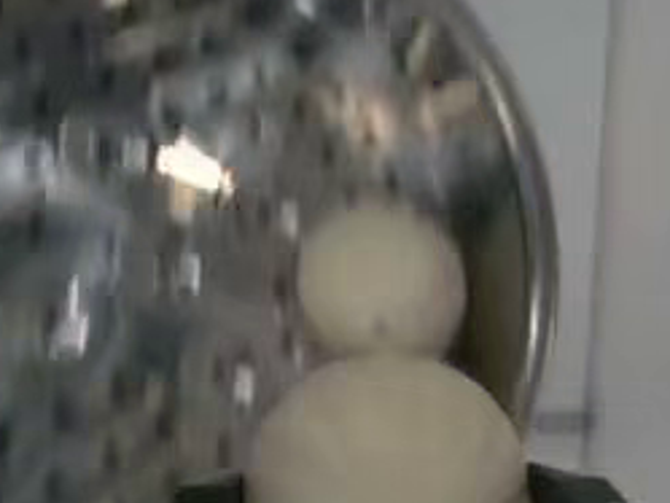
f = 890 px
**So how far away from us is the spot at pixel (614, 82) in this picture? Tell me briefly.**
The depth of the spot at pixel (614, 82) is 69.7 cm.

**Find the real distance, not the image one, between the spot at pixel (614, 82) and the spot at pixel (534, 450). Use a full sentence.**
The straight-line distance between the spot at pixel (614, 82) and the spot at pixel (534, 450) is 29.5 cm.

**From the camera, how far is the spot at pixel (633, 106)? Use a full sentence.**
Along the camera's viewing axis, the spot at pixel (633, 106) is 67.8 cm out.

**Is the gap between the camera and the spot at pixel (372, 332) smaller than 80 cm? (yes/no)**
Yes.

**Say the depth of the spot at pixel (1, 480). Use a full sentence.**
The spot at pixel (1, 480) lies at roughly 32.9 cm from the camera.

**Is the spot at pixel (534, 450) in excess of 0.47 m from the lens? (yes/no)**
Yes.

